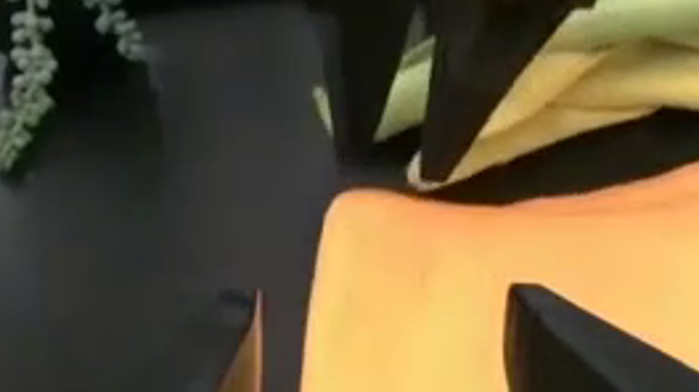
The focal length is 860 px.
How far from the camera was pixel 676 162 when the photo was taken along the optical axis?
0.35 meters

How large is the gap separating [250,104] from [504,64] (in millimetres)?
182

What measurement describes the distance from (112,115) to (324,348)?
0.735ft

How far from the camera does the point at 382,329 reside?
0.953ft

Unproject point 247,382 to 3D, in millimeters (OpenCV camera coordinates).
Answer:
(-11, 20, 90)

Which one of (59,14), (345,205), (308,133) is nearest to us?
(345,205)

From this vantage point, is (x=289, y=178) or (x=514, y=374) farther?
(x=289, y=178)

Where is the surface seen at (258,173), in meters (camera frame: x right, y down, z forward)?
(-0.042, -0.010, 0.390)

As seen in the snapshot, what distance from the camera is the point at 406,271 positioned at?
314 millimetres

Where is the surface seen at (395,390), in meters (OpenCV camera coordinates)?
(0.014, 0.061, 0.270)

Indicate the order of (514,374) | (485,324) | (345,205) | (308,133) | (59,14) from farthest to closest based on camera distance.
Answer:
(59,14), (308,133), (345,205), (485,324), (514,374)

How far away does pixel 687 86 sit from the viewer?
373 millimetres

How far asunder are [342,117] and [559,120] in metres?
0.10

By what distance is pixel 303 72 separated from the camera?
459mm

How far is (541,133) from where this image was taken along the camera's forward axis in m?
0.37

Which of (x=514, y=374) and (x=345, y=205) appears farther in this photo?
(x=345, y=205)

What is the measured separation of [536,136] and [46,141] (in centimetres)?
24.8

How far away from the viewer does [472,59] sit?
0.935 ft

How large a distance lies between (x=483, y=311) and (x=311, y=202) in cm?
10.1

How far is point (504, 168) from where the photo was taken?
14.44 inches

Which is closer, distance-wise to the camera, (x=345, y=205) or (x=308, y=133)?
(x=345, y=205)

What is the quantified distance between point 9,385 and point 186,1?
1.050ft

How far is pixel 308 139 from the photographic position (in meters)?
0.41
